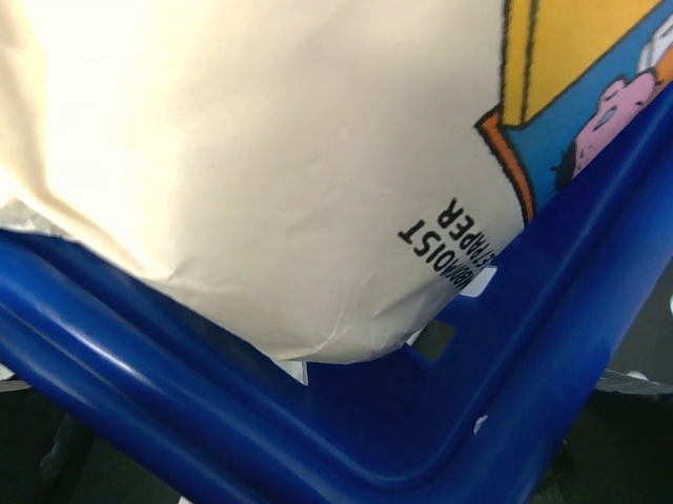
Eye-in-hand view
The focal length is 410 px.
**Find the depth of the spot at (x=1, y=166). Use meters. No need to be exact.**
0.06 m, roughly.

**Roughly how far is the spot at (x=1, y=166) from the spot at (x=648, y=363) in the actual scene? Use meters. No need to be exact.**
Straight line: 0.33 m.

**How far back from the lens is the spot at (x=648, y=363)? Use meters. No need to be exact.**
The spot at (x=648, y=363) sits about 0.26 m away.

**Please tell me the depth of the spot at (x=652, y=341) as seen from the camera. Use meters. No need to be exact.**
I'd estimate 0.26 m.

